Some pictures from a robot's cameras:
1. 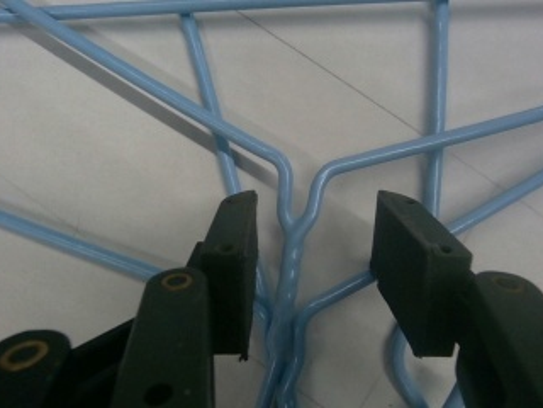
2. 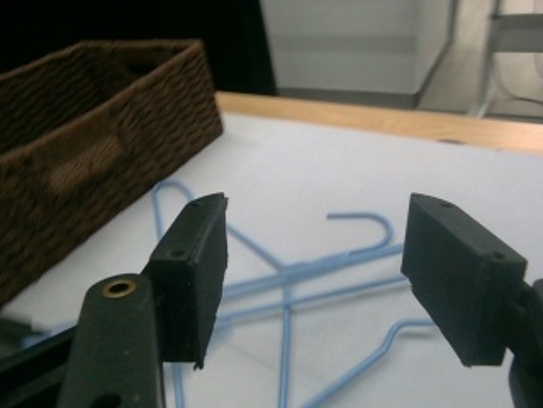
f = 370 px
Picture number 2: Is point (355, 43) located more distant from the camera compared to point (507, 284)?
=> yes
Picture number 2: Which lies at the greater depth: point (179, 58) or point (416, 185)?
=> point (179, 58)
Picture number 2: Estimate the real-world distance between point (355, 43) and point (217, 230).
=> 1.770m
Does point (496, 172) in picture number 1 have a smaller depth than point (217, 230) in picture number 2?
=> no
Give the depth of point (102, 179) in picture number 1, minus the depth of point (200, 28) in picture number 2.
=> -0.954m
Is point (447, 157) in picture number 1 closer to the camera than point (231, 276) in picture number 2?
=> yes
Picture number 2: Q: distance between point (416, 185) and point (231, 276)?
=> 0.193m
